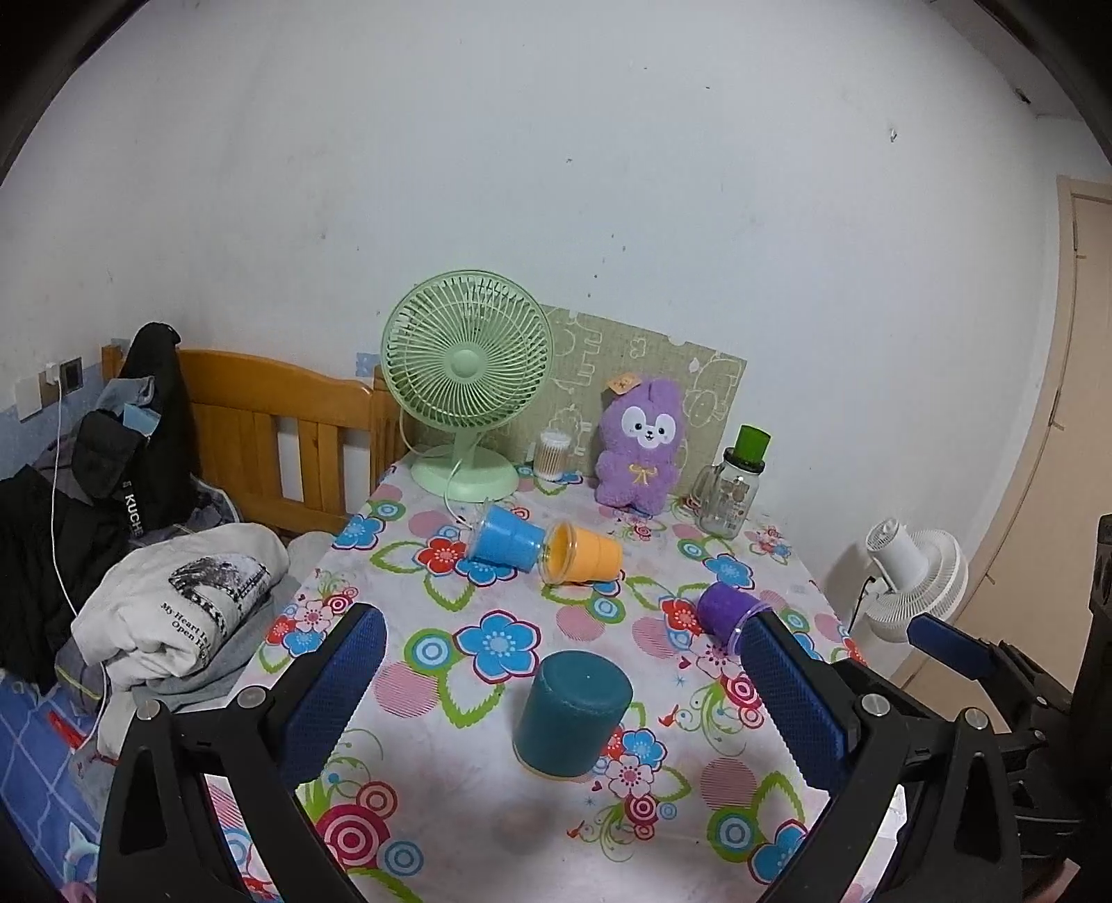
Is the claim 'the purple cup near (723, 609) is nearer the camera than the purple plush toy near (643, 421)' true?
Yes.
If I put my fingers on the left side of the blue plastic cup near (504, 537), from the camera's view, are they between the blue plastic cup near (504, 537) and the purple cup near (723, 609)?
No.
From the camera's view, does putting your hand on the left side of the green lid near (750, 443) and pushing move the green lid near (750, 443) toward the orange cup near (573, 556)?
No.
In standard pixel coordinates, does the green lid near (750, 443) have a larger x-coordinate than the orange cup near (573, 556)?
Yes.
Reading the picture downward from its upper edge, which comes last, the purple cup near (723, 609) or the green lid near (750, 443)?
The purple cup.
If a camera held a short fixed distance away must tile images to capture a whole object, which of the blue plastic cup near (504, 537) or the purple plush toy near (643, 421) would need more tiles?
The purple plush toy.
